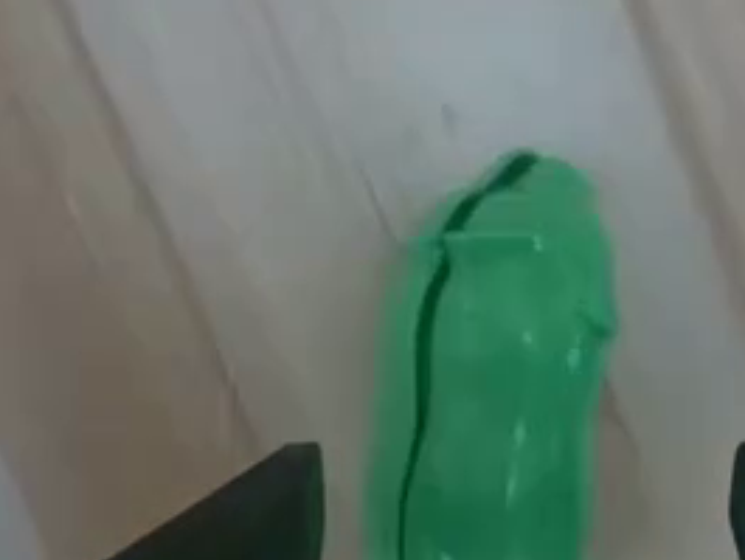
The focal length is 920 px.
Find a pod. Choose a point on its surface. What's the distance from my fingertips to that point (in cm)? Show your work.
Where the fingertips would meet: at (530, 481), depth ≈ 10.9 cm
Pod: at (484, 485), depth ≈ 11.1 cm
Ahead = object depth - fingertip depth = 11.1 - 10.9 = 0.2 cm
Right of the fingertips ≈ -0.5 cm
Down from the fingertips ≈ 0.1 cm
Straight-line distance = √(ahead² + right² + down²) = √(0.2² + (-0.5)² + 0.1²) = 0.5 cm
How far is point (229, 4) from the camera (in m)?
0.134
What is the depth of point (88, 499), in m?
0.134
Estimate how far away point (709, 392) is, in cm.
14.4
